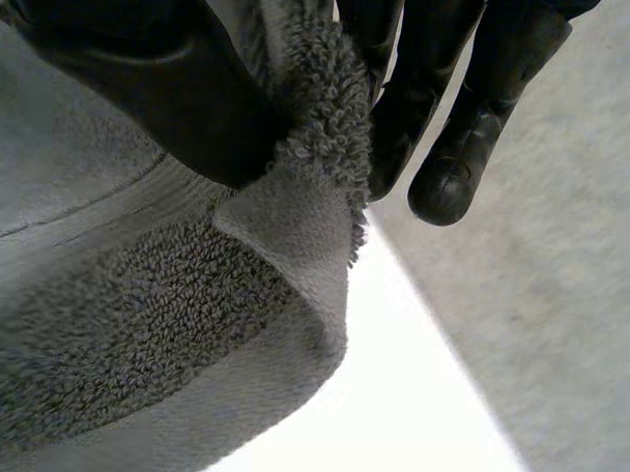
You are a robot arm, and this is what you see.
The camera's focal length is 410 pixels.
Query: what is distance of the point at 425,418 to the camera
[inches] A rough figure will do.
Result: Approx. 19 in.
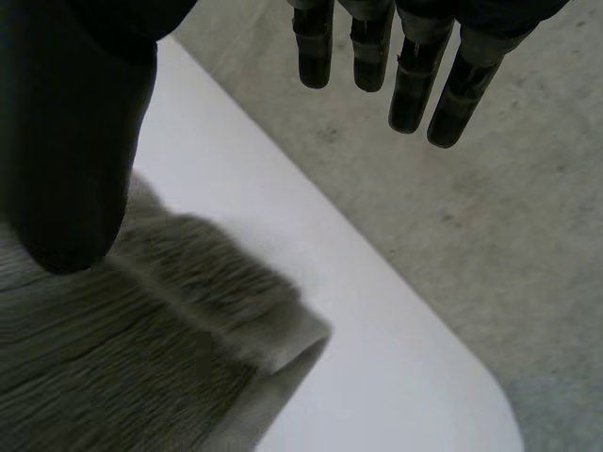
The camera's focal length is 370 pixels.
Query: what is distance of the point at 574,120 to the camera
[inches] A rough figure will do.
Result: Approx. 18 in.
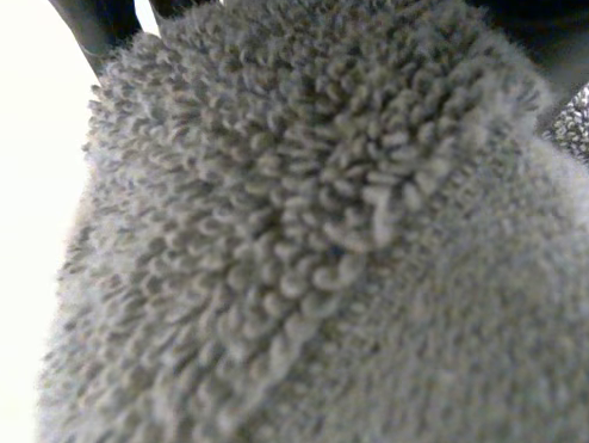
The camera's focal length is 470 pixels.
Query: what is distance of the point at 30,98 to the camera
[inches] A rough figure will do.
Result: Approx. 21 in.
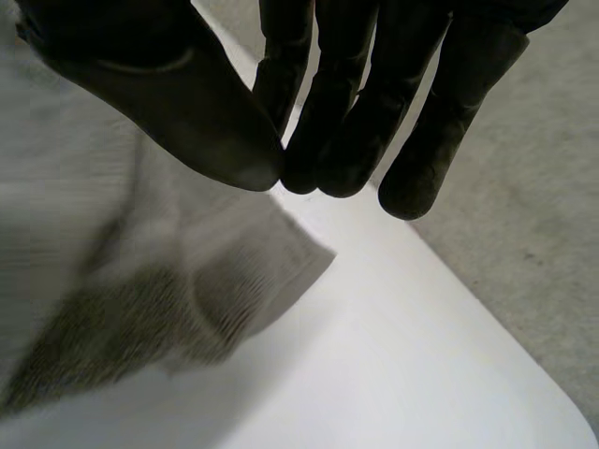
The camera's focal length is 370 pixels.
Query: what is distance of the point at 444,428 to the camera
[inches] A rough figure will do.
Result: Approx. 12 in.
